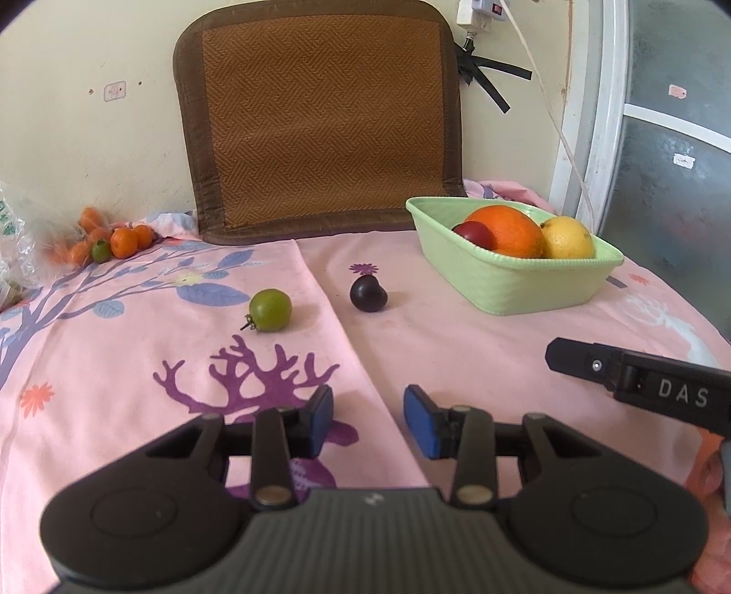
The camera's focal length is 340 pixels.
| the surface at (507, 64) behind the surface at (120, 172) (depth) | 88 mm |
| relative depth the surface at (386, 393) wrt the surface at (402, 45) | -179 mm |
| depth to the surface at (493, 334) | 225 mm |
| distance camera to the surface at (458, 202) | 351 mm |
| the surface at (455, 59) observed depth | 391 mm |
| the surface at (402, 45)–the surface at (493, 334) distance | 404 mm |
